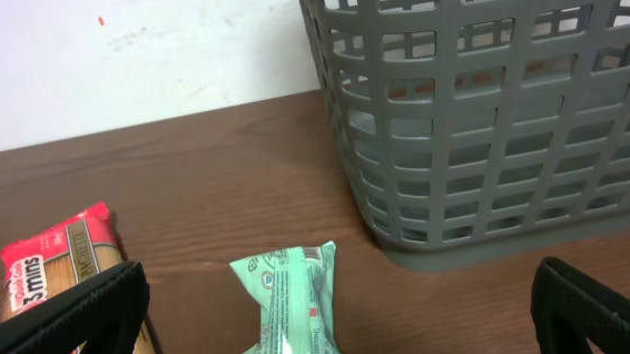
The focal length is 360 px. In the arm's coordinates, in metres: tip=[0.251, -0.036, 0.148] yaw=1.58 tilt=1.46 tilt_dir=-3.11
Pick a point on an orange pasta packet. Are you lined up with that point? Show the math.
Orange pasta packet: at (53, 272)
Where the gripper would land if it went straight down: below the picture
Gap right in the picture ≈ -0.236 m
Gap up in the picture ≈ 0.132 m
Picture right, in the arm's axes = (cos(yaw), sin(yaw)) = (cos(1.58), sin(1.58)) = (-0.009, 1.000)
Picture up, in the arm's axes = (-sin(yaw), cos(yaw)) = (-1.000, -0.009)
Move = gap right × picture right + gap up × picture up = -0.236 × (-0.009, 1.000) + 0.132 × (-1.000, -0.009) = (-0.130, -0.237) m
New position = tip + move = (0.251, -0.036) + (-0.130, -0.237) = (0.121, -0.273) m
Length of the move = √((-0.130)² + (-0.237)²) = 0.270 m
Lined up (within 0.02 m)? 0.270 ≥ 0.02, so no
